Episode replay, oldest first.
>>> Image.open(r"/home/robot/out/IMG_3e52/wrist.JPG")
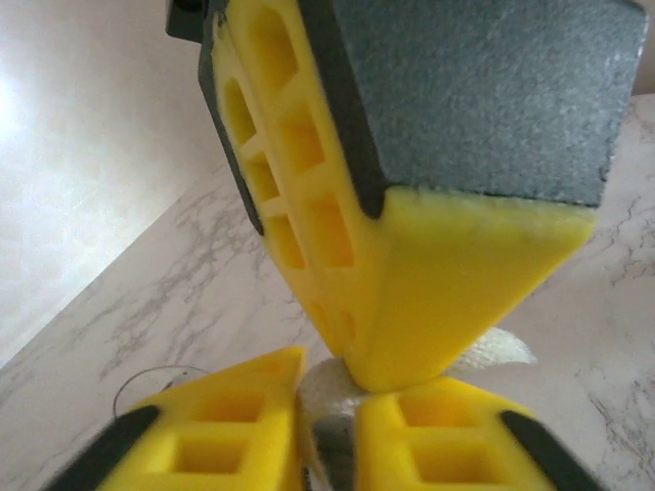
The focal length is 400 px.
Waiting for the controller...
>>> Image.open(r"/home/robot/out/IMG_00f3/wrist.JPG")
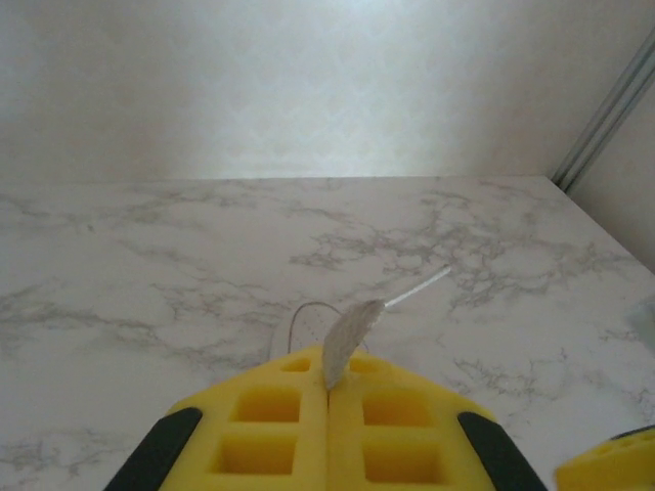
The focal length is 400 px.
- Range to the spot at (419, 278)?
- Around 50.3 cm
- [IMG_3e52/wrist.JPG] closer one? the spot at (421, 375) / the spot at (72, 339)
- The spot at (421, 375)
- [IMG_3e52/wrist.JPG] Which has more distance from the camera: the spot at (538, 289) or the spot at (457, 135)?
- The spot at (538, 289)
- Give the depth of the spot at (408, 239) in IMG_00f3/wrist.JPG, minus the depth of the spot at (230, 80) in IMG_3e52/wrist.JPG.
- 48.7 cm
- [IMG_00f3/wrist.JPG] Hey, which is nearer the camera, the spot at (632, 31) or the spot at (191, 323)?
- The spot at (191, 323)
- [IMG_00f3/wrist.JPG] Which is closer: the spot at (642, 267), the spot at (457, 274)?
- The spot at (457, 274)
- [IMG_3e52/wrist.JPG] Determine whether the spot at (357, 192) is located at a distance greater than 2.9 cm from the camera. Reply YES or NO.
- YES
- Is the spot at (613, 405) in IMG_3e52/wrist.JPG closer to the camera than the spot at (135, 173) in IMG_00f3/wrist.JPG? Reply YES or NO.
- YES
